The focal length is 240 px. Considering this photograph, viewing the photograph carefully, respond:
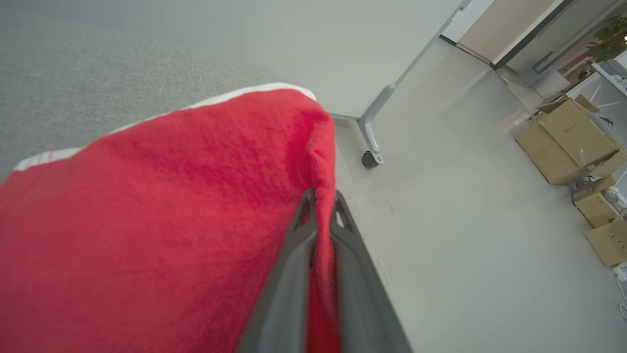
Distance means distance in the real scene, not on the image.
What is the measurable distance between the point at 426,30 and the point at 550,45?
3982 millimetres

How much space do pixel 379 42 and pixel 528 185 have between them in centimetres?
177.0

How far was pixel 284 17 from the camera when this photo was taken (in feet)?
1.717

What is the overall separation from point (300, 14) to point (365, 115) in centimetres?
42.9

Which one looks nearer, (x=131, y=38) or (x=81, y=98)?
(x=81, y=98)

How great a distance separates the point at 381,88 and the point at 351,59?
174mm

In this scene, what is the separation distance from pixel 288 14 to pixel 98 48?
0.414 metres

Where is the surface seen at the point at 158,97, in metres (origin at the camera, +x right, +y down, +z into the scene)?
(-0.134, -0.067, 0.208)

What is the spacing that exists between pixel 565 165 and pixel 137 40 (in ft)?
7.862

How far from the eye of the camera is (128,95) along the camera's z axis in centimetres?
19.5

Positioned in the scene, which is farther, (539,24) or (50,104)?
(539,24)

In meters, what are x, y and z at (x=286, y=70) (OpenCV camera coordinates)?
(-0.068, -0.272, 0.631)

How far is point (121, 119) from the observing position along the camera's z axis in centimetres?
18.1

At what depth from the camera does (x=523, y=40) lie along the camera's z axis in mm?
2933

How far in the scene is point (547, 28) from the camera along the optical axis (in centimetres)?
283.5

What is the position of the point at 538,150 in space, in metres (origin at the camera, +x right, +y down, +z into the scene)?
(1.735, -0.184, 1.808)

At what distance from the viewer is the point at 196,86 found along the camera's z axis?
23.9cm

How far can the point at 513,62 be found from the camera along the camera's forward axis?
3.230 m

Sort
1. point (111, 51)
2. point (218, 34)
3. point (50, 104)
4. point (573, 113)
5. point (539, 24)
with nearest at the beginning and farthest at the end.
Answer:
point (50, 104) < point (111, 51) < point (218, 34) < point (573, 113) < point (539, 24)

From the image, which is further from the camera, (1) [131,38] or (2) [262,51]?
(2) [262,51]

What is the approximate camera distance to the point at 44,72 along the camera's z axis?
170 mm

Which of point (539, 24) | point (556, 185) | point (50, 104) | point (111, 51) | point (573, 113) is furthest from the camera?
point (539, 24)

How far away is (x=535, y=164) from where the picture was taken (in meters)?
1.862
